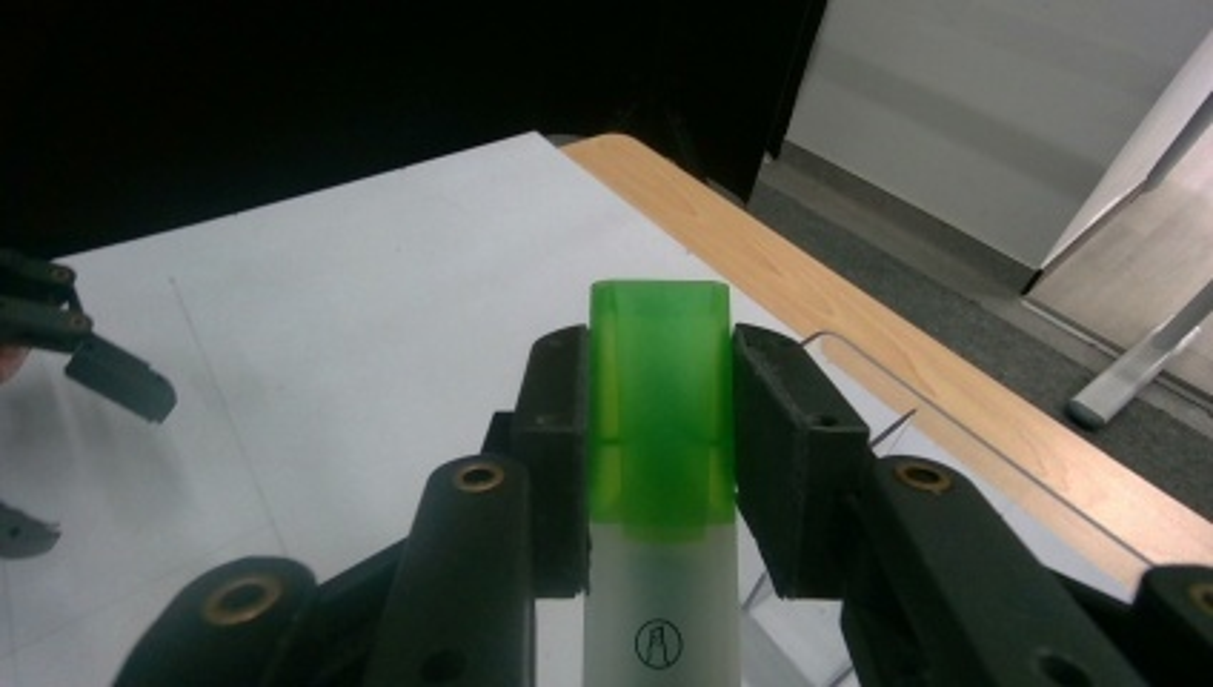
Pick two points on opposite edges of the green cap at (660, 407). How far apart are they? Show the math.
Actual size ≈ 3.5 cm
Endpoints: (660, 281), (660, 536)
Apparent size = 536 - 281 = 255 px
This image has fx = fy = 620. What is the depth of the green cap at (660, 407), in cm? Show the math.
Distance from the camera = focal length * actual size / apparent size = 620 * 3.5 / 255 = 8.5 cm
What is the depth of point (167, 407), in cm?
25.7
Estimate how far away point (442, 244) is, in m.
0.421
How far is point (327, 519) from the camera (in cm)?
27.6
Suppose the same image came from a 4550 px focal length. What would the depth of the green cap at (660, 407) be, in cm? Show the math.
Distance from the camera = focal length * actual size / apparent size = 4550 * 3.5 / 255 = 62.5 cm
